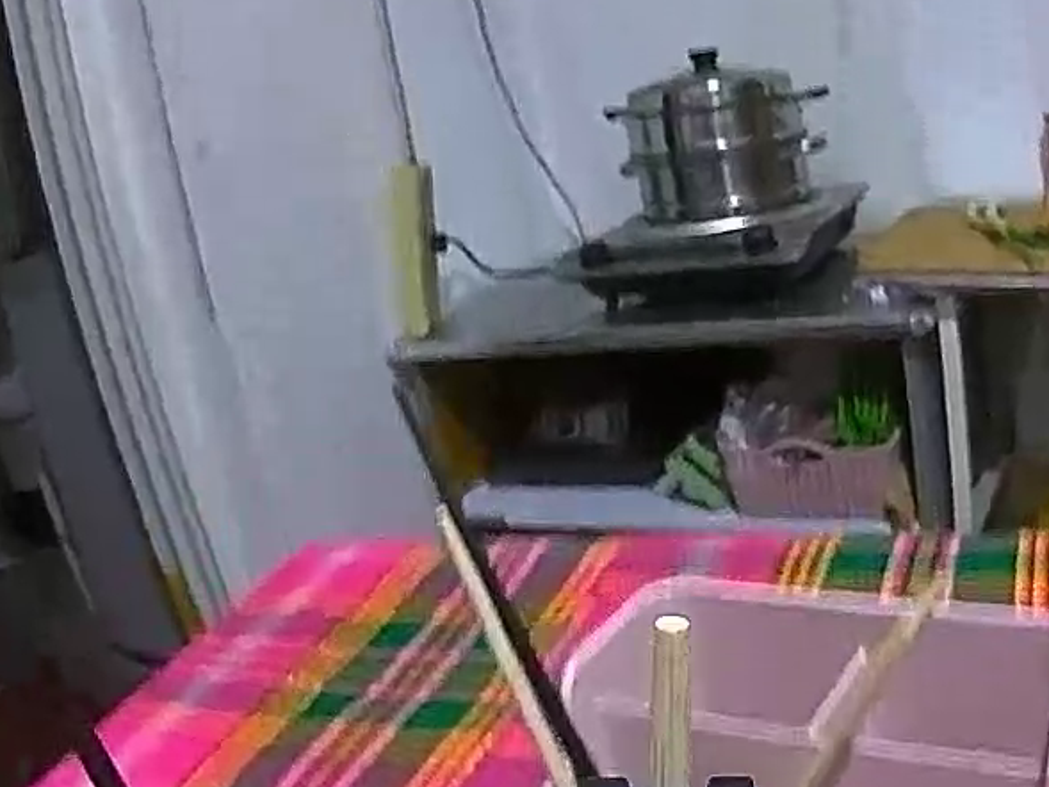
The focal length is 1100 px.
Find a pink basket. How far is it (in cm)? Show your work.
Pixel: (775, 479)
Endpoints: (729, 482), (899, 476)
Span in pixels = sqrt((899 - 729)^2 + (482 - 476)^2) = 170 px
Actual span: about 21.0 cm
Depth = focal length * actual span / span in pixels = 1100 * 21.0 / 170 = 135.9 cm
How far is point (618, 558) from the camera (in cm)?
70.2
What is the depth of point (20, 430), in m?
2.260
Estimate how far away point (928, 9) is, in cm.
140.8
